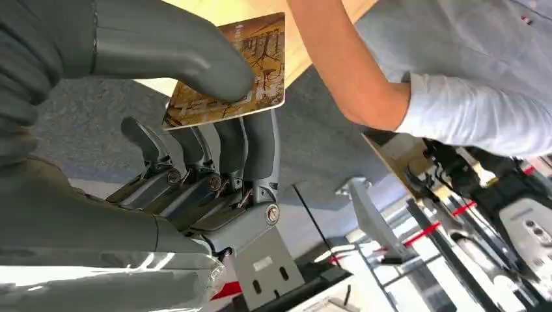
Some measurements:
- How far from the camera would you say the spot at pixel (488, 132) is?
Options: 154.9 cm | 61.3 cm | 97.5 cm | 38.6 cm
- 38.6 cm
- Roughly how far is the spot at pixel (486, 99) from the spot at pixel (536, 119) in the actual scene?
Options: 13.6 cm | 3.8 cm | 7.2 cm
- 7.2 cm
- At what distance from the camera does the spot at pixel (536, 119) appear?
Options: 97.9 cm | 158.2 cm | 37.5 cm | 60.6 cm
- 37.5 cm
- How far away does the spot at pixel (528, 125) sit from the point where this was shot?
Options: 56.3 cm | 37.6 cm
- 37.6 cm
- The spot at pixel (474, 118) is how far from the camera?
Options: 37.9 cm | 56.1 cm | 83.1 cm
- 37.9 cm
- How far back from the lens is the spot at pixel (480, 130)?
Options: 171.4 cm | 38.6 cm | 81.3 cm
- 38.6 cm
